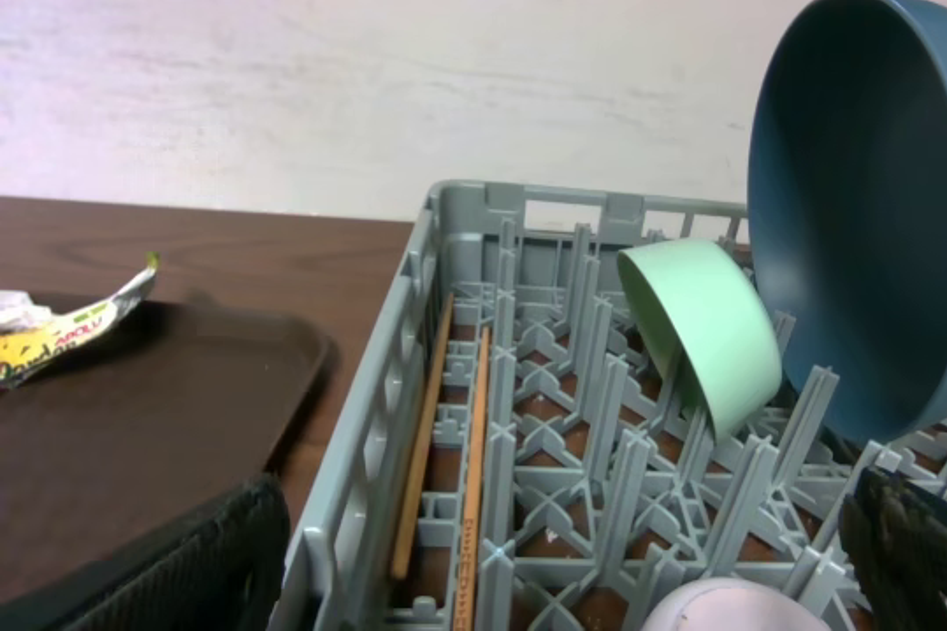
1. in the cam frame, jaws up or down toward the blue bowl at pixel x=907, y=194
up
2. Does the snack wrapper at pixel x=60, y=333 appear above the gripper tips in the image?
yes
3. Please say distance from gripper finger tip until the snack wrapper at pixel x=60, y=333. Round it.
40 cm
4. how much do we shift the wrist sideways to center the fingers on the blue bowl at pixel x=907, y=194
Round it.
16 cm right
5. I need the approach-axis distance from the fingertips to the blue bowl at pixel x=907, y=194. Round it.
20 cm
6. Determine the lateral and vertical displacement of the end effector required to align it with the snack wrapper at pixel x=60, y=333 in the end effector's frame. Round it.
31 cm left / 8 cm down
